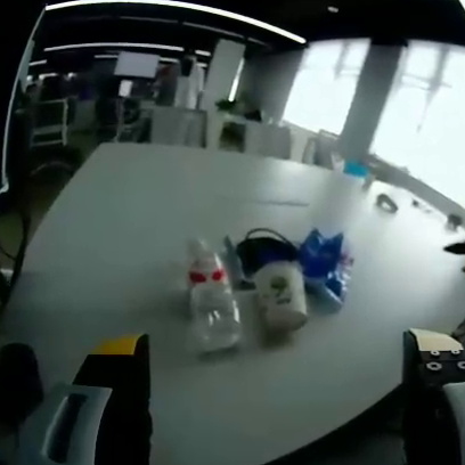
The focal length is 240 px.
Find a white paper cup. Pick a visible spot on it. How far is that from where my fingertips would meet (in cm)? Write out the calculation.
Where the fingertips would meet: pixel (263, 327), depth ≈ 12.4 cm
White paper cup: pixel (280, 283), depth ≈ 31.6 cm
Forward = object depth − fingertip depth = 31.6 − 12.4 = 19.2 cm
Right of the fingertips ≈ 1.9 cm
Down from the fingertips ≈ 1.4 cm
Straight-line distance = √(forward² + right² + down²) = √(19.2² + 1.9² + 1.4²) = 19.3 cm
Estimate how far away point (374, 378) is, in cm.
27.1
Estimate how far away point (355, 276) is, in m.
0.490
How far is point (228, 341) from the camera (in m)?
0.267
